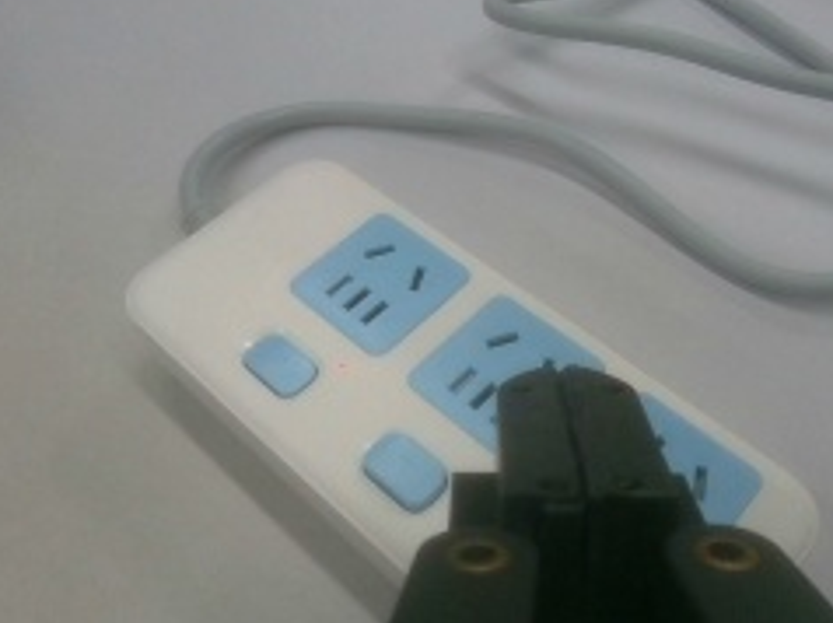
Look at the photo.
- Looking at this picture, how long is the blue switch button located at (x=404, y=470)? Roughly is fine. Write numbers in words.
- Two centimetres
- What's the as-the-crow-flies distance from the power strip located at (x=337, y=327) to the blue switch button located at (x=404, y=470)? Roughly is fine. Write numbers in words.
- Four centimetres
- Could a parallel gripper set to 3 centimetres close around the blue switch button located at (x=404, y=470)? Reply YES or NO.
- YES
